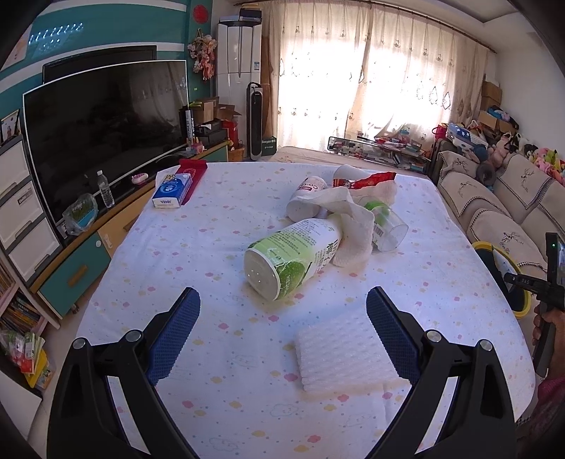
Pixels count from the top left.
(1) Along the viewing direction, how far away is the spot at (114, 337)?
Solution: It's roughly 0.156 m from the lens.
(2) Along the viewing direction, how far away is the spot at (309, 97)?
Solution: It's roughly 2.360 m from the lens.
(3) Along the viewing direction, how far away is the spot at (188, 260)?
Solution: It's roughly 0.250 m from the lens.
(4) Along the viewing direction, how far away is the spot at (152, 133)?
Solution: It's roughly 1.394 m from the lens.
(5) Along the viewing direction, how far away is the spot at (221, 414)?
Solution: It's roughly 0.121 m from the lens.
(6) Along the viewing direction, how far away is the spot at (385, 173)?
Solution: It's roughly 0.299 m from the lens.
